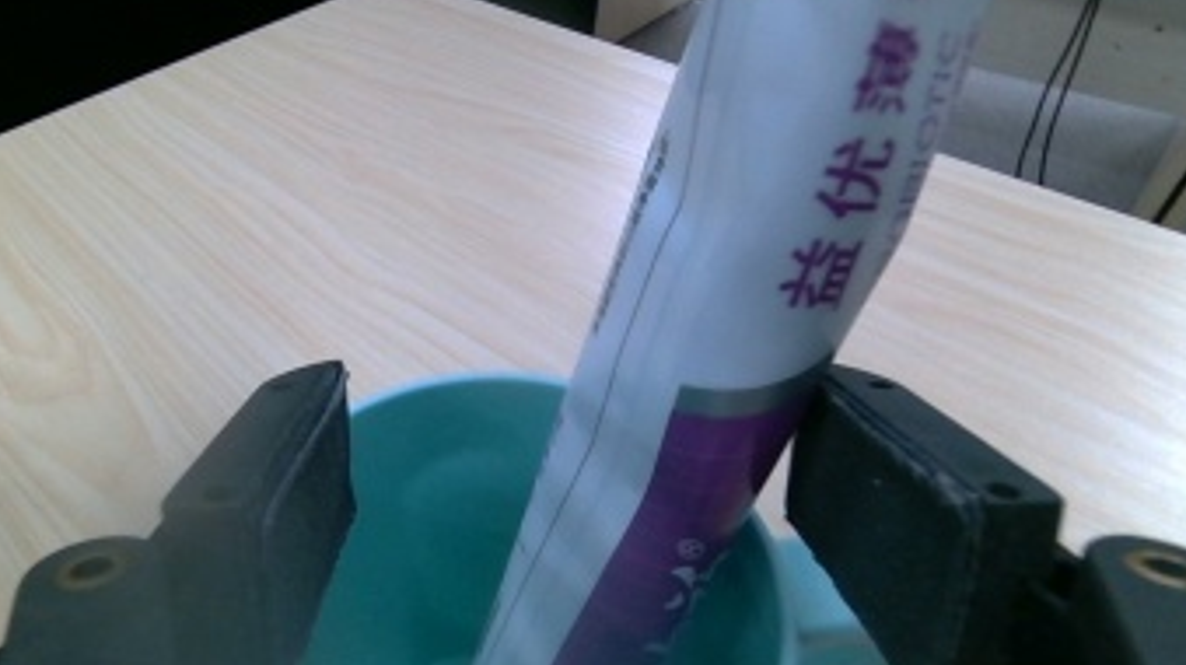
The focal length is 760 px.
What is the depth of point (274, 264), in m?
0.336
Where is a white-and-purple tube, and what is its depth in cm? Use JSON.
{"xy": [834, 33], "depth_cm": 6.0}
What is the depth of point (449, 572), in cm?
17.1
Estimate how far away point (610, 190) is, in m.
0.357
